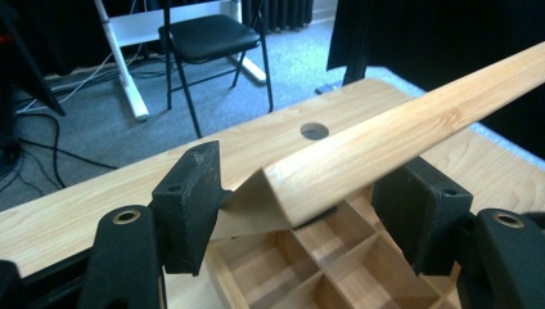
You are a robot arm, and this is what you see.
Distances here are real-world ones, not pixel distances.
Measured point to point, the point at (40, 161) and the point at (442, 254) are 1.55 meters apart.
The Euclidean distance from the point at (436, 67) to the point at (102, 184) measures 1.37 meters.
The camera is separated from the point at (136, 134) by 1.35 meters.
The point at (136, 134) and the point at (149, 58) sit about 0.79 meters from each other.
The point at (442, 254) lies at roughly 0.07 meters from the camera.
Comparing the point at (149, 58) and the point at (102, 184), the more distant object is the point at (149, 58).
Along the camera's viewing axis, the point at (422, 258) is 0.07 meters out.
Looking through the camera, the point at (436, 67) is about 1.24 meters away.
